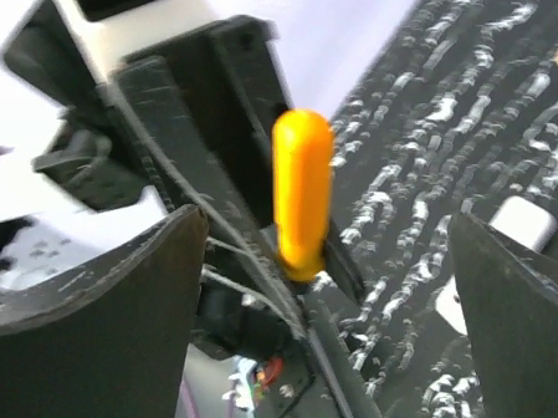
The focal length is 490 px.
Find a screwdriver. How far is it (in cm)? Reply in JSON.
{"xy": [302, 131], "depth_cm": 13.9}
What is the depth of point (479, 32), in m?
0.643
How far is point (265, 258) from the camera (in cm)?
18.0
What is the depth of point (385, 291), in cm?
54.7
